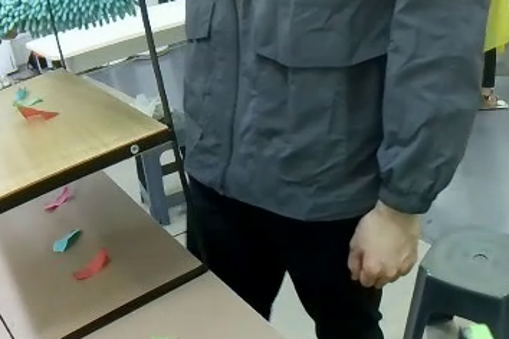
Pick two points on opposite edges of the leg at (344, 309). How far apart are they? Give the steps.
Real size ≈ 11.6 cm
Endpoints: (314, 319), (380, 298)
Size in pixels = sqrt((380 - 314)^2 + (319 - 298)^2) = 69 px
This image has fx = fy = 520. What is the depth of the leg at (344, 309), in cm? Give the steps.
Distance = focal length * real size / size in pixels = 520 * 11.6 / 69 = 87.4 cm
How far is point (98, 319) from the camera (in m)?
0.47
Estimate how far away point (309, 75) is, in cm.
56.8
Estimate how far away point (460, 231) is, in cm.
127.6
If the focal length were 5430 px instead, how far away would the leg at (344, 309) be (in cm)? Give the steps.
Distance = focal length * real size / size in pixels = 5430 * 11.6 / 69 = 912.9 cm
